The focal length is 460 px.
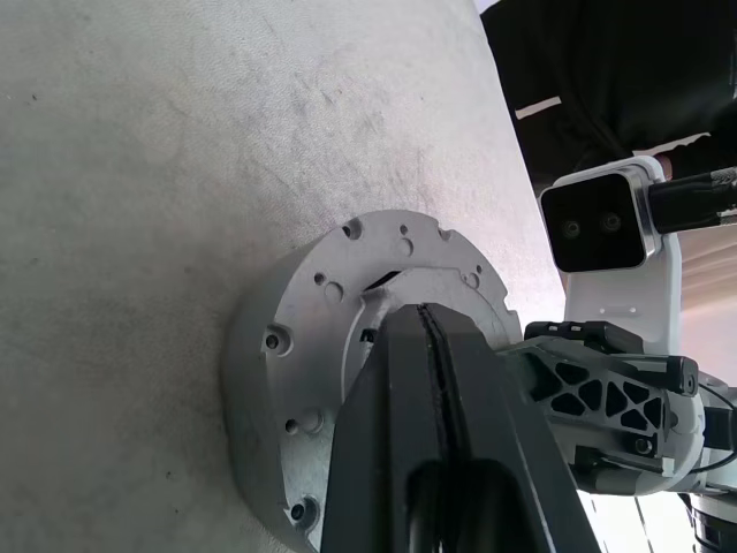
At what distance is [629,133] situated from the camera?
0.73 metres

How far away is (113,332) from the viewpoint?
3.81 inches

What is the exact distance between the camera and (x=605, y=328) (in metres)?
0.16

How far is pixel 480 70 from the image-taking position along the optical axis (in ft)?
1.59

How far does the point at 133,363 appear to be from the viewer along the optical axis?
0.325 feet

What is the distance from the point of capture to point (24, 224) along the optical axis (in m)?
0.09

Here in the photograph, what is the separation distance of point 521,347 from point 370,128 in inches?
5.35

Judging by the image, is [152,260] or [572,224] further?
[572,224]

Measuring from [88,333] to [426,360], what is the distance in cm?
7.0

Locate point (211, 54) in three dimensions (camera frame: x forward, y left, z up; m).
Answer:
(0.142, 0.050, 0.072)

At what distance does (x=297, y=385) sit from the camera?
0.333 feet

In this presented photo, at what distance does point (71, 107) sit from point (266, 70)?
7.9 cm

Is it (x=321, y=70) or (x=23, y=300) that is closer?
(x=23, y=300)

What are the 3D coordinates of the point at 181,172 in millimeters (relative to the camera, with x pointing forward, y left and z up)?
(121, 51, 29)

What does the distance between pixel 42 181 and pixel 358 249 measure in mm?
72

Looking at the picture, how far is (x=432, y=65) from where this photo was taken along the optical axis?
331 millimetres

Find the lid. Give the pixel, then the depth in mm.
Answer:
(344, 300), 114 mm
